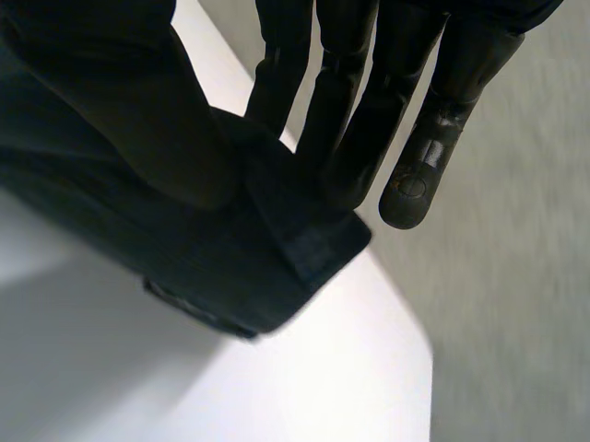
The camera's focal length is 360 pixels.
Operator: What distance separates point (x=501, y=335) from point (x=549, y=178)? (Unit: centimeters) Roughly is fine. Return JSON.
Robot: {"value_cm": 26}
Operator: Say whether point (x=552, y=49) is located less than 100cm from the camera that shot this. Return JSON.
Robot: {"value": true}
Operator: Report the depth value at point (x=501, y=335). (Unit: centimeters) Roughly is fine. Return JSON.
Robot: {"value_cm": 58}
